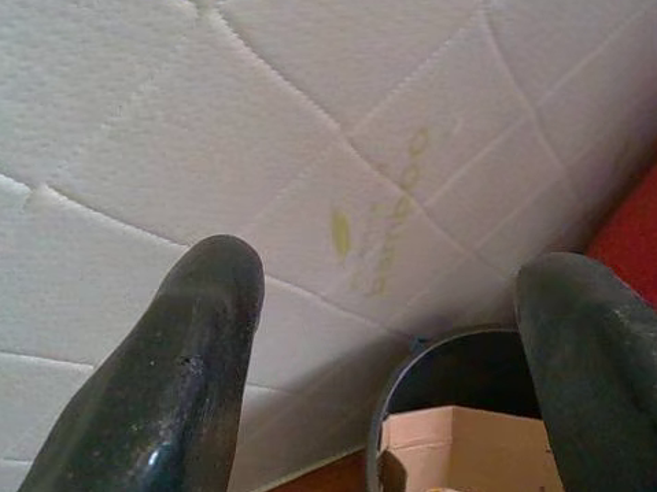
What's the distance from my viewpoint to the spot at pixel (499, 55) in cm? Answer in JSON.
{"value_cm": 32.9}
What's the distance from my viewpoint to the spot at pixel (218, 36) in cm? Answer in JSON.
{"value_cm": 24.1}
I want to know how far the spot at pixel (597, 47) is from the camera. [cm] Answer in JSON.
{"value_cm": 36.7}
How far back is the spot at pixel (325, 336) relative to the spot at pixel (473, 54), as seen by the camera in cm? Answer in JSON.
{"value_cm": 16.0}
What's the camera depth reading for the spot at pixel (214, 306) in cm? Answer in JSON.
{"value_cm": 7.5}
